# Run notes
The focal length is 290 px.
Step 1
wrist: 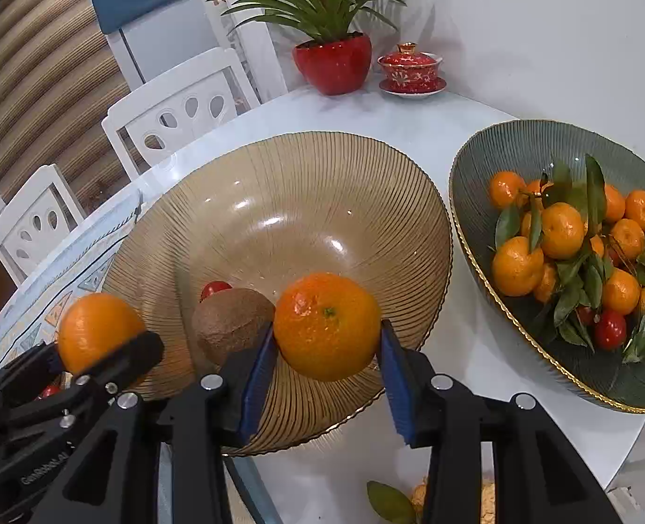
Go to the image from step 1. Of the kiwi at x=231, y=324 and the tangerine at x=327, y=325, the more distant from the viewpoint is the kiwi.
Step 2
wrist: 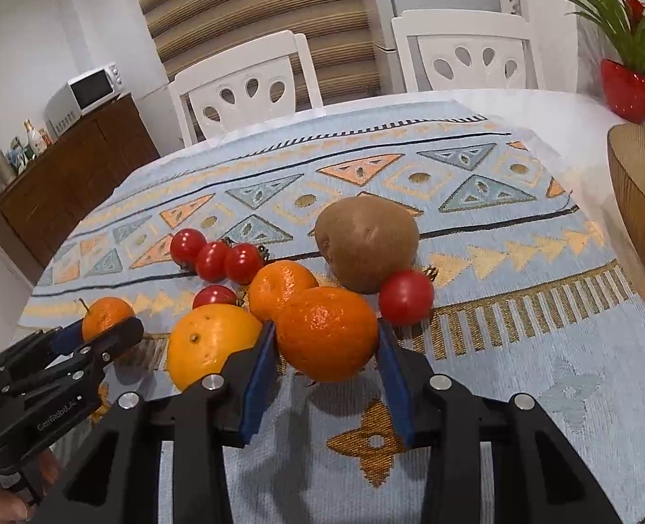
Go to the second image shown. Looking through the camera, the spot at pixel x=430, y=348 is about 13.8 centimetres away.
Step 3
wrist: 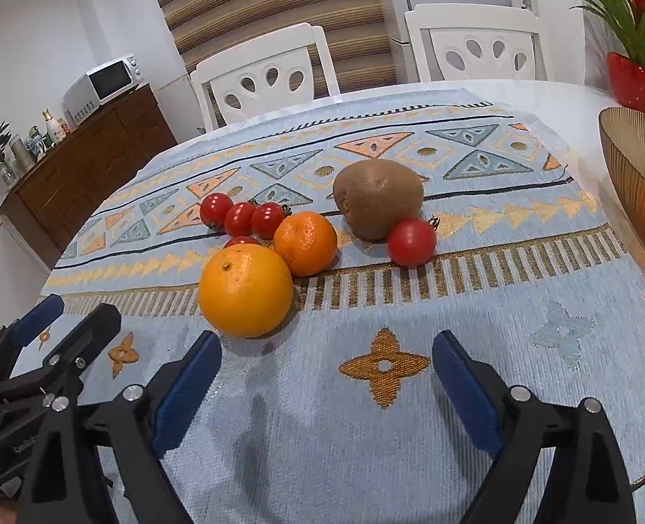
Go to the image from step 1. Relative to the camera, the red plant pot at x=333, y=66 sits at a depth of 43.8 centimetres.
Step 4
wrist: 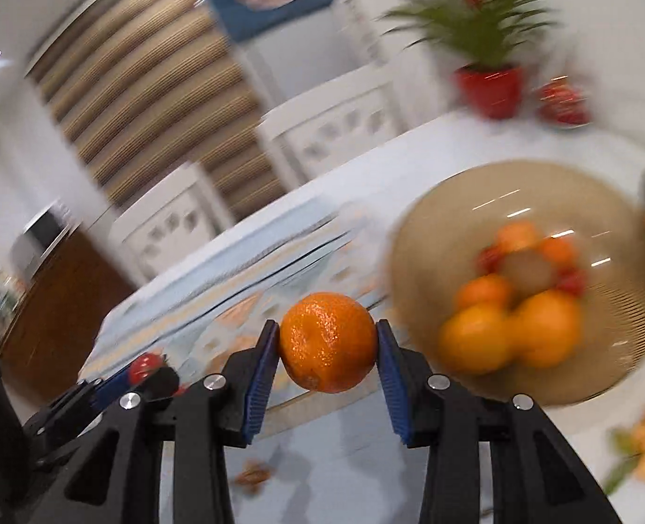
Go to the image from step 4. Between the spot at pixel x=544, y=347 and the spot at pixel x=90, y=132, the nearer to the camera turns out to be the spot at pixel x=544, y=347.
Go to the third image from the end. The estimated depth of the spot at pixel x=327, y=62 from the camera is 137.5 centimetres.
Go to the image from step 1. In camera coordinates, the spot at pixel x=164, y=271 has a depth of 24.9 centimetres.
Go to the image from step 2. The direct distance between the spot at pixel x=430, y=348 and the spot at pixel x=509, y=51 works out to 70.0 centimetres.
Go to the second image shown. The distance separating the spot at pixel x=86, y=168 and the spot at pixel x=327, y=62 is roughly 143.0 centimetres.
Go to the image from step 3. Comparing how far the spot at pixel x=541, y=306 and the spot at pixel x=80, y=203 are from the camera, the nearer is the spot at pixel x=541, y=306.
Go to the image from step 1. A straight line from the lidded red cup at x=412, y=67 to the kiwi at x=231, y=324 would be 43.2 centimetres long.
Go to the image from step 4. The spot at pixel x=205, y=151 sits 161.6 centimetres from the camera.
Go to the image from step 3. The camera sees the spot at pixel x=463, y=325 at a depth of 13.8 centimetres.
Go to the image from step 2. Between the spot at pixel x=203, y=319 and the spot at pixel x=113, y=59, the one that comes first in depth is the spot at pixel x=203, y=319.
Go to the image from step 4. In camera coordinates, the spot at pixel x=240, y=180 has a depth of 177.8 centimetres.
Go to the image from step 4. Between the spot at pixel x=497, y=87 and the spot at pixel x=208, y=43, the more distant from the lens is the spot at pixel x=208, y=43.
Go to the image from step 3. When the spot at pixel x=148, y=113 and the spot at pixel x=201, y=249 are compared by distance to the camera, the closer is the spot at pixel x=201, y=249.
